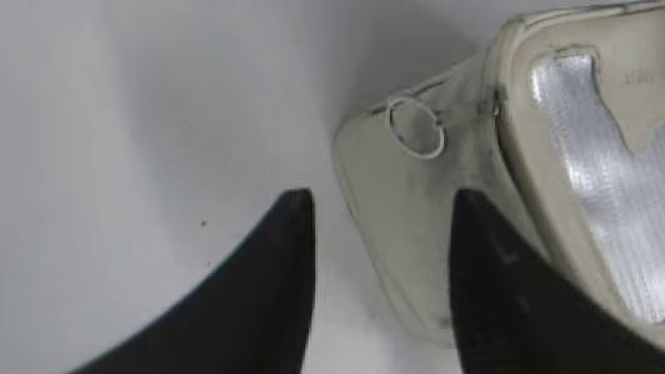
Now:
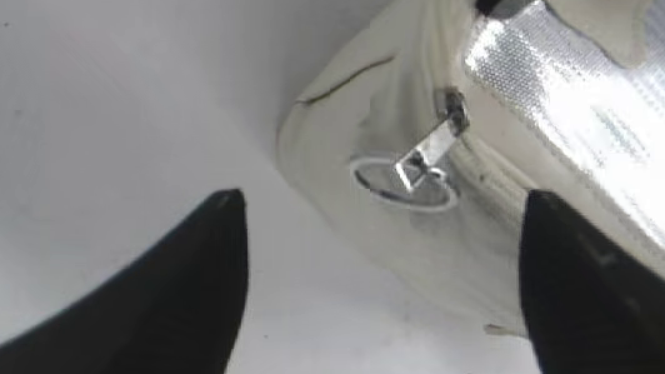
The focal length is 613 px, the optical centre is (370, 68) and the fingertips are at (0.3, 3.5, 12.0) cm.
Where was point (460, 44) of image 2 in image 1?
[521, 66]
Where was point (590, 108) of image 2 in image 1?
[597, 164]
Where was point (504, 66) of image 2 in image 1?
[553, 103]
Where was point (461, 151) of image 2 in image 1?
[489, 131]
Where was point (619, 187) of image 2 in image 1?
[601, 230]
